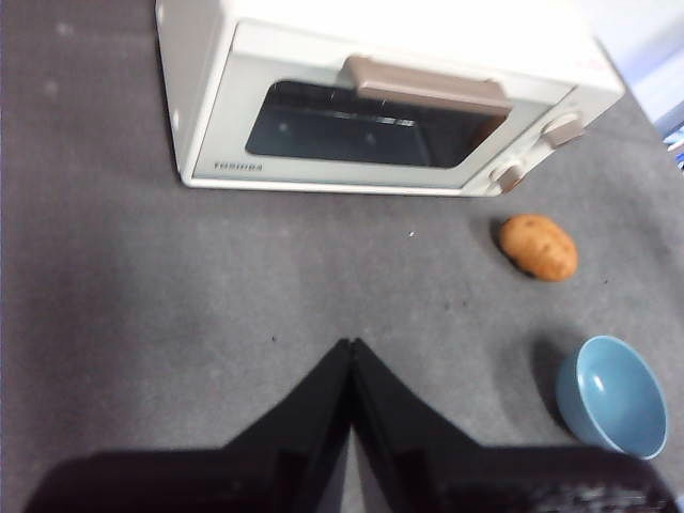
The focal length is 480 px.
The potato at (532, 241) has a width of 66mm.
